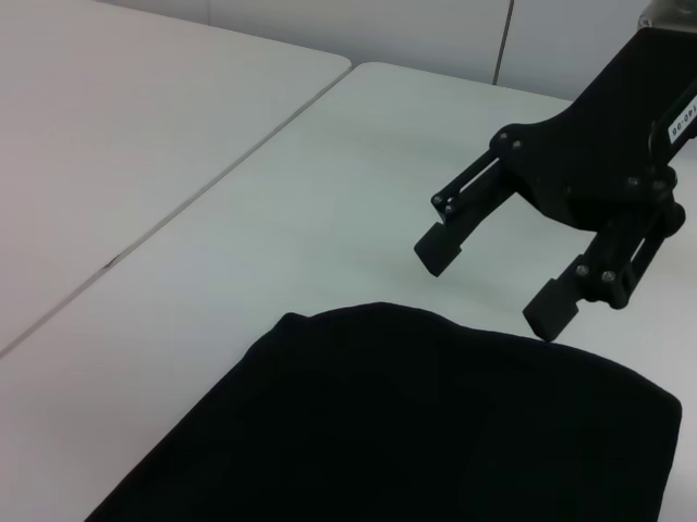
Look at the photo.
How far is pixel (285, 147) from me, looking through this camera in metres? Answer: 0.607 metres
Tell me how much more distant pixel (399, 88) is than pixel (229, 240). Measure in metres. Answer: 0.260 metres
Which has the larger distance to the camera, pixel (378, 230) or pixel (468, 500)? Answer: pixel (378, 230)
Between pixel (193, 112) and pixel (285, 147), how far is it in metres? Answer: 0.111 metres
camera-to-pixel (193, 112) minus camera-to-pixel (219, 489) in metres? Answer: 0.336 metres
distance from pixel (229, 240) to pixel (468, 500) in metres? Answer: 0.258 metres
I'd like to know the distance between pixel (378, 230) and pixel (399, 88). Measure in metres. Answer: 0.292 metres
